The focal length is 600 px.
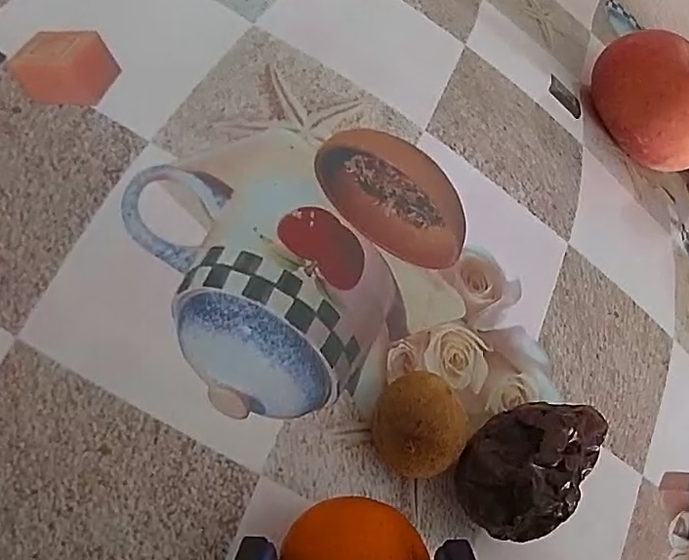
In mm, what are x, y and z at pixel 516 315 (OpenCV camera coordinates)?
(55, 10, 186)

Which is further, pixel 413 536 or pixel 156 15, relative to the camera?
pixel 156 15

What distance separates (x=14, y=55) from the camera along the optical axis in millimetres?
138

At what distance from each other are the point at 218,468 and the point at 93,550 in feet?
0.112

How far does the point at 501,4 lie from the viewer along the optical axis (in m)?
0.267

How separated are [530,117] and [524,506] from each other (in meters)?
0.157

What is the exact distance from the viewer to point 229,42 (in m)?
0.172

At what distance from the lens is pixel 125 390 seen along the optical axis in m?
0.125

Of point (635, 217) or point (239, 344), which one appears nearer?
point (239, 344)

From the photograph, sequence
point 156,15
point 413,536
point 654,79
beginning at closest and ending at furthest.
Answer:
point 413,536, point 156,15, point 654,79

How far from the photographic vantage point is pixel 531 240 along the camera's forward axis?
0.653 feet

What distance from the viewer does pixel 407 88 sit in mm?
199

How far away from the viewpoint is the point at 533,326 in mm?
188

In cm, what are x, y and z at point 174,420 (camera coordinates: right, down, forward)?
(-3.8, 3.1, 12.8)

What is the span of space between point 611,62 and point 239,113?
0.595ft

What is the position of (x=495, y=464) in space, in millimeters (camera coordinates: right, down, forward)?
(36, 43, 135)

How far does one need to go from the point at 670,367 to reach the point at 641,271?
4.1 cm

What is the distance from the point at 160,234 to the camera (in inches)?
5.55

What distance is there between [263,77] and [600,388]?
0.494 ft

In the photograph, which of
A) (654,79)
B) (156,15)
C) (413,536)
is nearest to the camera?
(413,536)

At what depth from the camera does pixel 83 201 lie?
5.31 inches
